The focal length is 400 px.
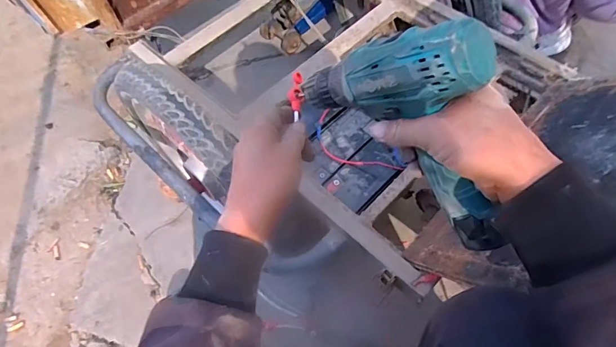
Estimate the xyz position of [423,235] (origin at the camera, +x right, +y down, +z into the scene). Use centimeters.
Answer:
(16.0, 8.6, 55.1)

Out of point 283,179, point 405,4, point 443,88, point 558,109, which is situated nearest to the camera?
point 443,88

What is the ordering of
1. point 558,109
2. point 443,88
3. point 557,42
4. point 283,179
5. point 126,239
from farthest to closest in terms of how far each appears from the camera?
point 557,42, point 126,239, point 558,109, point 283,179, point 443,88

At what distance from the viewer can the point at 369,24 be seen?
0.809 metres

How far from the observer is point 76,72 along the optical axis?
1236 millimetres

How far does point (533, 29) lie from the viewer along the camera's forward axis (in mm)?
768

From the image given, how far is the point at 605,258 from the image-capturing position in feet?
0.748

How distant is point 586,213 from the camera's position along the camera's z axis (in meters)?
0.237

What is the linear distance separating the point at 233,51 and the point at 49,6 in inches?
20.00

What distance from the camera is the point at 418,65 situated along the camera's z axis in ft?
0.912

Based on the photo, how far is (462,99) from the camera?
11.55 inches

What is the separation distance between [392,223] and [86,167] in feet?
2.599

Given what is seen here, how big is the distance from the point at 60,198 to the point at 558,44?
1371 millimetres

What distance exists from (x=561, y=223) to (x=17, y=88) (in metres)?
1.434

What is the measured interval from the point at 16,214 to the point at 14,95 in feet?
1.360

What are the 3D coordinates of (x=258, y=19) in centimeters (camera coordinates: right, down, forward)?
(-14.8, -45.9, 118.3)

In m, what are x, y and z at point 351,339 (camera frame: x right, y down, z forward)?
(0.073, 0.282, 0.673)

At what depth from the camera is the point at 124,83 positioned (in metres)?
0.588

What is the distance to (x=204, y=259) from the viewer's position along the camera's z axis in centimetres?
31.2

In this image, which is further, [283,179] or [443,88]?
[283,179]

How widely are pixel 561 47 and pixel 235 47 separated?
91.6 cm

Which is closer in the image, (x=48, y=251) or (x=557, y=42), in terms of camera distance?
(x=48, y=251)
